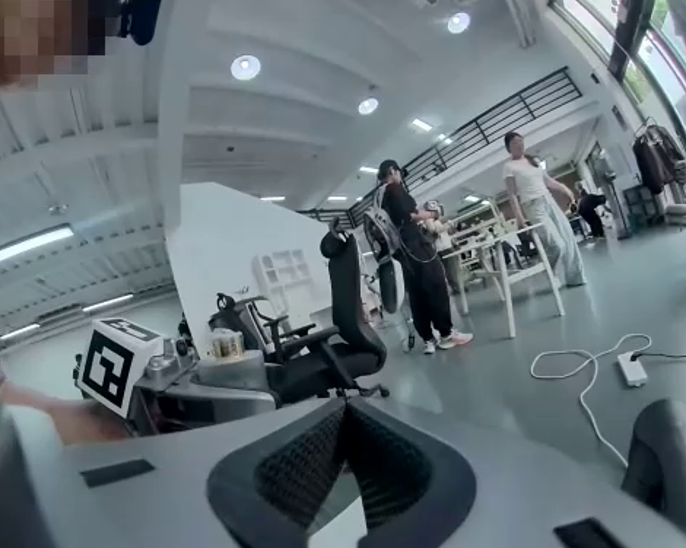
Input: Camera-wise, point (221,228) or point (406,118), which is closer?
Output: Point (221,228).
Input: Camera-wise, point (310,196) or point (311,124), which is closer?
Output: Point (311,124).
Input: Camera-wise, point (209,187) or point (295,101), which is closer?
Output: Point (209,187).
